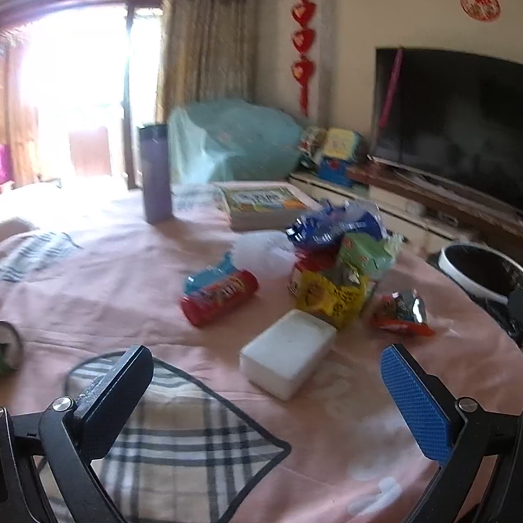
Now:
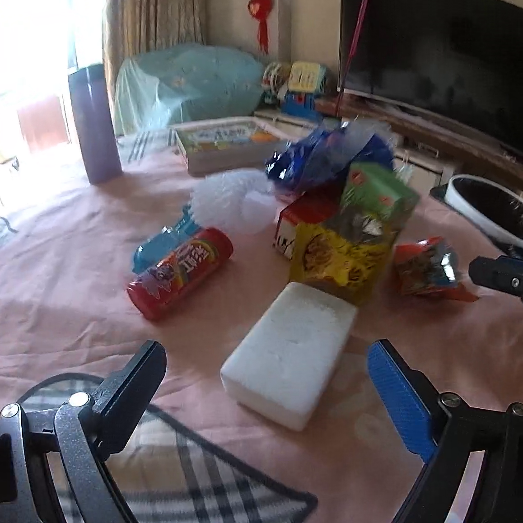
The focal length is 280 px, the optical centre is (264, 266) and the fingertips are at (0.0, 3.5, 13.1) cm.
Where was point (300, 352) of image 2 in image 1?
[293, 347]
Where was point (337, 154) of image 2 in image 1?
[337, 226]
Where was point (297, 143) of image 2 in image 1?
[309, 217]
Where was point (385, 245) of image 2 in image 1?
[359, 289]
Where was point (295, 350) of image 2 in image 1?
[290, 346]
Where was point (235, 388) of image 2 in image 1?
[249, 364]
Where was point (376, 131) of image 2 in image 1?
[368, 209]
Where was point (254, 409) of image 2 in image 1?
[259, 385]
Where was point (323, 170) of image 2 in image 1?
[326, 236]
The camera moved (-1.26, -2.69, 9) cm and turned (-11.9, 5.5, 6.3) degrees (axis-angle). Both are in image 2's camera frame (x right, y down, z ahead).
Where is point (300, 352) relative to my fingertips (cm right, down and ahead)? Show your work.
In image 1: (293, 347)
Lens distortion: small
Without the rotation = (293, 347) rotated by (11.9, -5.5, -6.3) degrees = (271, 284)
Parallax in y = 284 - 352 = -68 px
Pixels from centre = 284 - 266 = 18 px
Depth = (focal length × move down - pixels from centre × move ahead) / parallax = (280 × (-2.69) - 18 × 9) / (-68) = (-753.2 - 162) / (-68) = -915.2 / (-68) = 13.5 cm
Right of the camera ≈ 1.8 cm
Down from the camera ≈ 4.3 cm
From the fingertips = (right, down, depth) - fingertips = (1.8, 4.3, 13.5) - (0.0, 3.5, 13.1) = (1.8, 0.8, 0.4) cm
Between the fingers? yes
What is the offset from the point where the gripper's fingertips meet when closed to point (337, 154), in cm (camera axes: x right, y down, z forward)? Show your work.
In image 1: (337, 226)
Lens distortion: too large to triangulate
Depth by eye ≈ 18.6 cm
Right of the camera ≈ 5.2 cm
Down from the camera ≈ -8.2 cm
From the fingertips = (right, down, depth) - fingertips = (5.2, -8.2, 18.6) - (0.0, 3.5, 13.1) = (5.2, -11.7, 5.5) cm
Between the fingers? no
